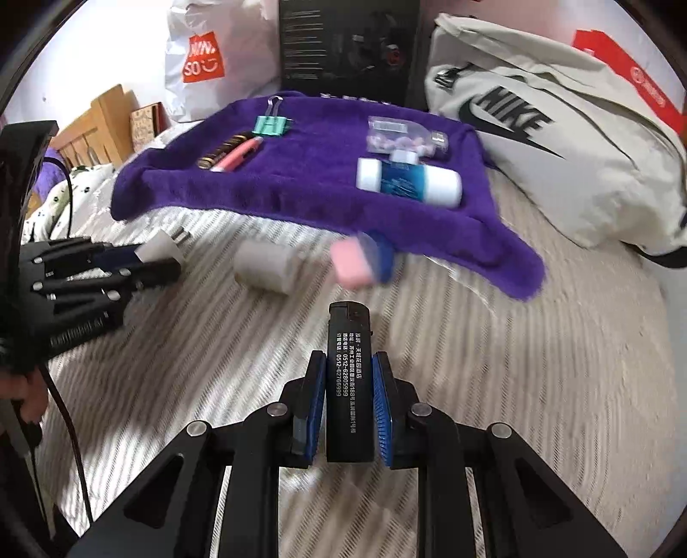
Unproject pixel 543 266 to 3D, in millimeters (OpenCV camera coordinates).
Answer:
(129, -17, 140)

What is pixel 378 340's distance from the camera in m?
0.14

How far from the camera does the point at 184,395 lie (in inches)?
4.69

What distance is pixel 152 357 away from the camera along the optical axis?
12.9 cm

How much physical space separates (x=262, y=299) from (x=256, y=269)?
0.077 feet

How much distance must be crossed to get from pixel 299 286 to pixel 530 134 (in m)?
0.27

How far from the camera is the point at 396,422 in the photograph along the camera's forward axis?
73mm

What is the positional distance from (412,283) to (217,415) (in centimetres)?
13.9

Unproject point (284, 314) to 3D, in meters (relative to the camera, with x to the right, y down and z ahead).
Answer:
(-0.038, 0.013, 0.151)

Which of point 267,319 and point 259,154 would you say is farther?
point 259,154

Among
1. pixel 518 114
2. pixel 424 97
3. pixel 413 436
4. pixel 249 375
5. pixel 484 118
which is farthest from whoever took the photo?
pixel 424 97

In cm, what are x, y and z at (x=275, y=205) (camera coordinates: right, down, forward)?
(-5.3, -6.3, 17.9)

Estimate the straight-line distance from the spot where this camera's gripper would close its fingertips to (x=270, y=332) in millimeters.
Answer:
49

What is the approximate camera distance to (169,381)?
4.80 inches

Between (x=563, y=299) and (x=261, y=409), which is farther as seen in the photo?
(x=563, y=299)

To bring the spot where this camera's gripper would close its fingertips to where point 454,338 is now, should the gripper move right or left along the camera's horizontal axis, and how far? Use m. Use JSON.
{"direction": "right", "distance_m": 0.060}

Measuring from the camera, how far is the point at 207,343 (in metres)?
0.14

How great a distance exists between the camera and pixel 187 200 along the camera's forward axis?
0.641 ft

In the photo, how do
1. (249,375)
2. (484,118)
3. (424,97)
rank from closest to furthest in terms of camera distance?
(249,375) → (484,118) → (424,97)

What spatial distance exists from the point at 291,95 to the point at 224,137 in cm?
11.3

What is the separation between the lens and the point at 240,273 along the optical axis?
14.0 centimetres

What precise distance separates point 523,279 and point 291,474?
17.7 cm

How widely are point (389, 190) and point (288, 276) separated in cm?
9.3

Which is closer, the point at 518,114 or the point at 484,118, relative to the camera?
the point at 518,114

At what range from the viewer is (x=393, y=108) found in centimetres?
26.3

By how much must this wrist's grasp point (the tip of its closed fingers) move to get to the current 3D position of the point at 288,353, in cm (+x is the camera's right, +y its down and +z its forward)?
(-3.4, -0.4, 0.8)

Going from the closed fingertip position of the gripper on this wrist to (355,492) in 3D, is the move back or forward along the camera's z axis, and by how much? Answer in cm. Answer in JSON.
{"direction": "back", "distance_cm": 3.1}
